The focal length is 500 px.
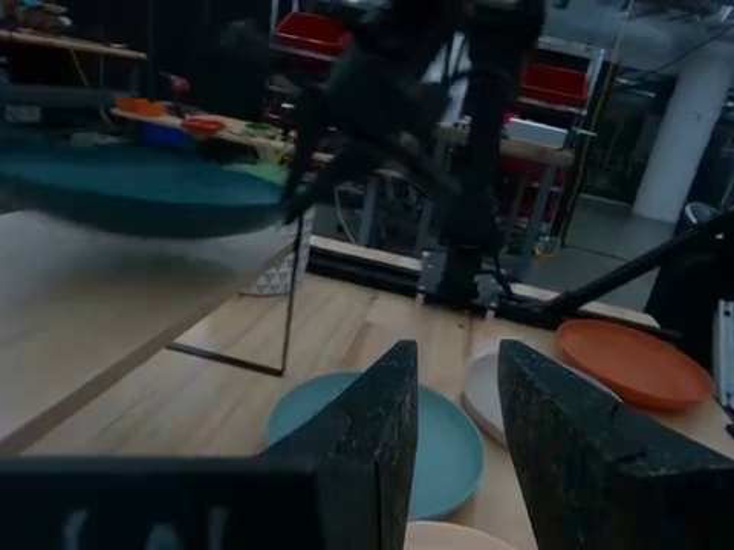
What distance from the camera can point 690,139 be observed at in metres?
4.404

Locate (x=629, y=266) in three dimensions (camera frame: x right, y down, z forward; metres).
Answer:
(0.380, -0.012, 0.681)

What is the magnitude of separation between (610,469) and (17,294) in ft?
1.069

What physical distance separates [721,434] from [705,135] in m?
5.007

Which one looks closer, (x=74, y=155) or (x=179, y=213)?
(x=179, y=213)

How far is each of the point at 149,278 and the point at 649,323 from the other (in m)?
0.775

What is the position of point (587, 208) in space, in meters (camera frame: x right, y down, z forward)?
(2.176, -0.657, 4.683)

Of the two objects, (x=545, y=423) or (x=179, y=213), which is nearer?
(x=545, y=423)

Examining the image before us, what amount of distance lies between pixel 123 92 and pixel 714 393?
13.594 feet

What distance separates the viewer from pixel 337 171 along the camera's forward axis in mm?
349

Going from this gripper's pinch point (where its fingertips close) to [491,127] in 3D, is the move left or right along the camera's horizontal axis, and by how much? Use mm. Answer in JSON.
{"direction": "right", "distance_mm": 136}

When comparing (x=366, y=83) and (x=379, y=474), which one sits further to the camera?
(x=366, y=83)

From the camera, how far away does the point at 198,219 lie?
0.316 meters

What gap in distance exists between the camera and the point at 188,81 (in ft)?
12.168

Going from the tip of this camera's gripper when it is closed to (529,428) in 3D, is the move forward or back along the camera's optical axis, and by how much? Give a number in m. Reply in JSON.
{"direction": "back", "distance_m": 0.026}

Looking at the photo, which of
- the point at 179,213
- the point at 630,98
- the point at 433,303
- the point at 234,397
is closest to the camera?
the point at 179,213

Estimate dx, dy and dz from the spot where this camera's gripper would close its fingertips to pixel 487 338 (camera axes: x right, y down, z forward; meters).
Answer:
(0.143, 0.067, 0.559)

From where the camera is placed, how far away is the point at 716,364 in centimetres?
62.7

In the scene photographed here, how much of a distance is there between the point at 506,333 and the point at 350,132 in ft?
1.468

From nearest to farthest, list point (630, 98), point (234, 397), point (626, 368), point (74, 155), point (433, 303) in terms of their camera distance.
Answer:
point (74, 155) → point (234, 397) → point (626, 368) → point (433, 303) → point (630, 98)

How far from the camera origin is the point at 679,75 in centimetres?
432.1

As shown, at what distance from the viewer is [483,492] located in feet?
1.303

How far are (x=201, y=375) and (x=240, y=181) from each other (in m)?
0.197

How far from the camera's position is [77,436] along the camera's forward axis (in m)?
0.396

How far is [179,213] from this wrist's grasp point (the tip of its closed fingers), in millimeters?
246

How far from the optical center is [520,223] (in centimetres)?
348.8

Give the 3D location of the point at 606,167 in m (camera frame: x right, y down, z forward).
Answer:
(2.347, -1.062, 4.645)
